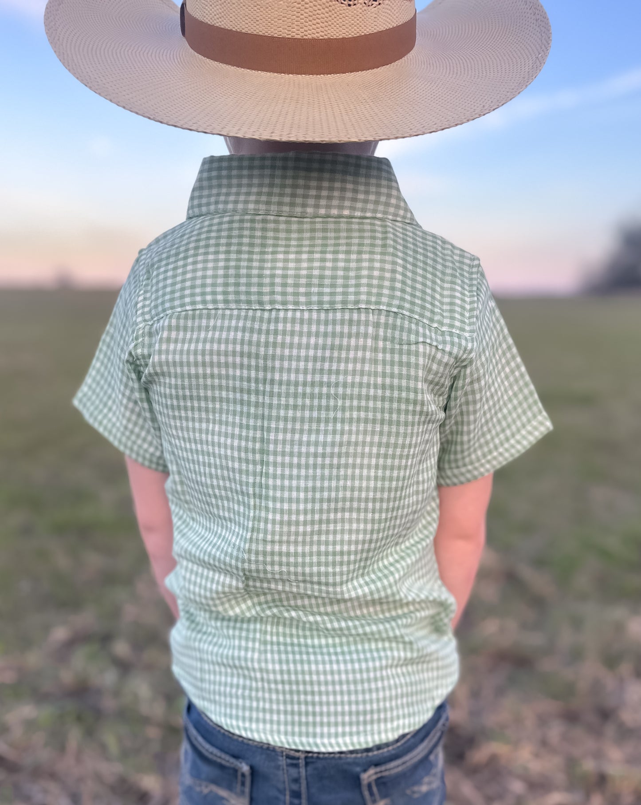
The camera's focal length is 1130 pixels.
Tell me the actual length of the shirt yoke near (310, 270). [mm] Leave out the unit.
231

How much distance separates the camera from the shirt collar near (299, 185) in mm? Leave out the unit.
784

